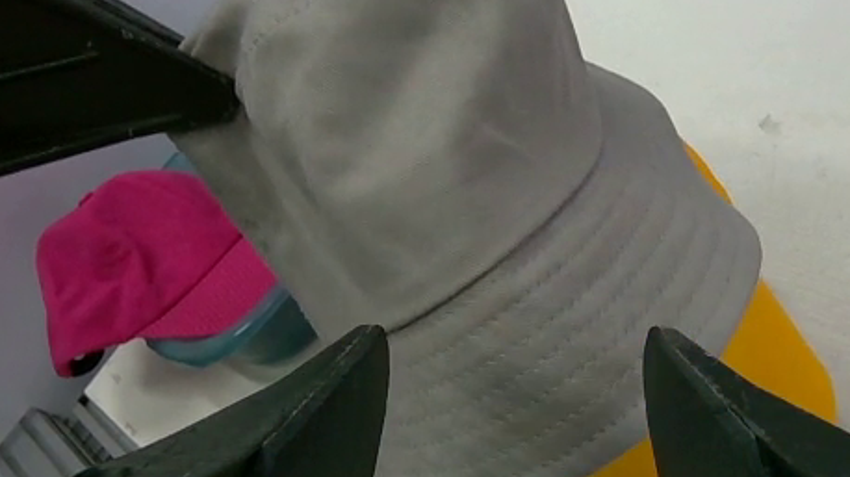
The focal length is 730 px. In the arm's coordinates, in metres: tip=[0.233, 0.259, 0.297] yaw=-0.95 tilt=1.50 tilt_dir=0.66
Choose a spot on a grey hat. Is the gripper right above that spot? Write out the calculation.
Grey hat: at (451, 184)
Going straight down, the gripper lands at: (567, 394)
Error right in the picture ≈ -0.011 m
Error up in the picture ≈ 0.040 m
Picture right, in the arm's axes = (cos(yaw), sin(yaw)) = (cos(-0.95), sin(-0.95)) = (0.582, -0.813)
Picture up, in the arm's axes = (-sin(yaw), cos(yaw)) = (0.813, 0.582)
Move = error right × picture right + error up × picture up = -0.011 × (0.582, -0.813) + 0.040 × (0.813, 0.582) = (0.026, 0.032) m
New position = tip + move = (0.233, 0.259) + (0.026, 0.032) = (0.259, 0.291) m
Length of the move = √(0.026² + 0.032²) = 0.041 m
Lined up (within 0.02 m)? 0.041 ≥ 0.02, so no
